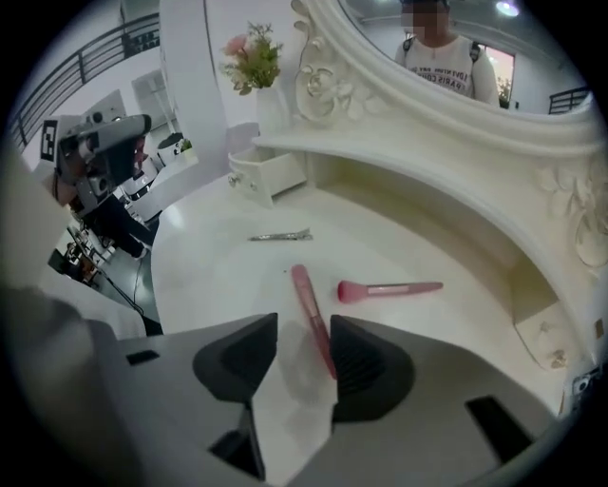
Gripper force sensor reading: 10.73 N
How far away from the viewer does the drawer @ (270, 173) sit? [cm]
20.4 cm

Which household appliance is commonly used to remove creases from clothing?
An iron

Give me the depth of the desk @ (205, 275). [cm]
15.8 cm

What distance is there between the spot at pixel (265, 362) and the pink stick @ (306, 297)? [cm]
6.7 cm

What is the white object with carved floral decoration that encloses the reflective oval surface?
A mirror frame

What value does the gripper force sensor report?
10.73 N

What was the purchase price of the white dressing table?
The price of the dressing table cannot be determined from the photo.

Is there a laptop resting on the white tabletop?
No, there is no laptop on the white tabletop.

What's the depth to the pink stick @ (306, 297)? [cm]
13.1 cm

